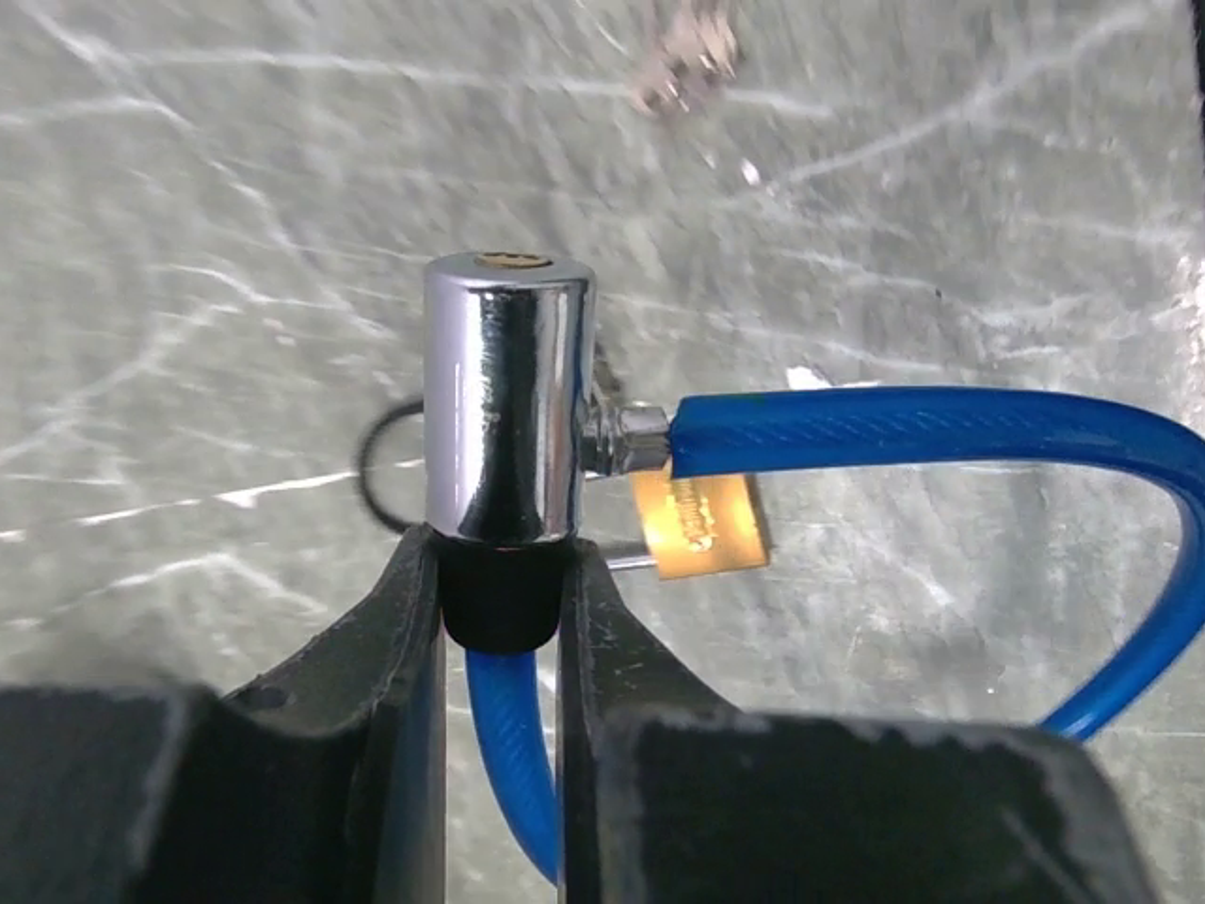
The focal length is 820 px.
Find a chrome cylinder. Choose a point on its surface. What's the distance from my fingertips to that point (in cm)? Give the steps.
Where the fingertips would meet: at (518, 552), depth ≈ 14.9 cm
Chrome cylinder: at (505, 300), depth ≈ 10.7 cm
Ahead = object depth - fingertip depth = 10.7 - 14.9 = -4.2 cm
Right of the fingertips ≈ 0.0 cm
Down from the fingertips ≈ -3.8 cm
Total distance = √(ahead² + right² + down²) = √((-4.2)² + 0.0² + (-3.8)²) = 5.7 cm
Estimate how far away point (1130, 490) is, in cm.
27.5
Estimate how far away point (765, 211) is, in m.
0.298
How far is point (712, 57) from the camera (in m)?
0.292
